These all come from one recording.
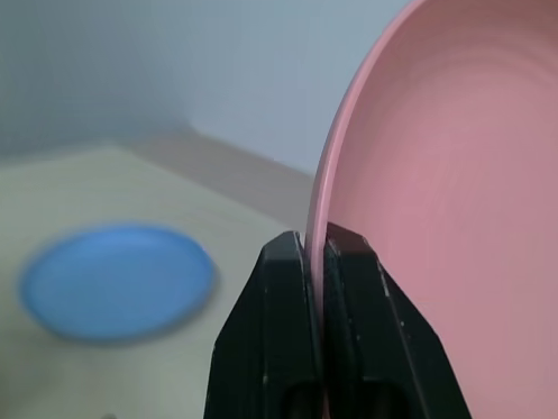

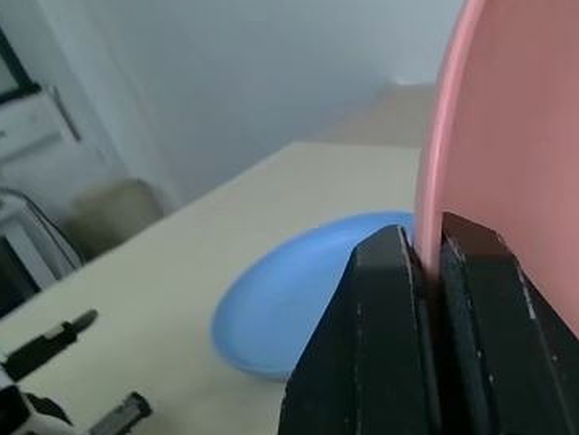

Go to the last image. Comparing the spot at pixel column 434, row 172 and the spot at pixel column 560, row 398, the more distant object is the spot at pixel column 434, row 172.
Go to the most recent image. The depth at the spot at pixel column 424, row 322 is 7 centimetres.
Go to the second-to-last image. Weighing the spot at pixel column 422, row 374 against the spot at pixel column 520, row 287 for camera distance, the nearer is the spot at pixel column 422, row 374.
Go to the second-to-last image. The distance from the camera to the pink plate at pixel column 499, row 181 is 14 centimetres.
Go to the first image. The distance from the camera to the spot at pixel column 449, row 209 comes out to 13 centimetres.
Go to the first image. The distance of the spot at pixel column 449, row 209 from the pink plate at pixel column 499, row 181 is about 2 centimetres.
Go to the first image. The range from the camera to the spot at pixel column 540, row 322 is 15 centimetres.
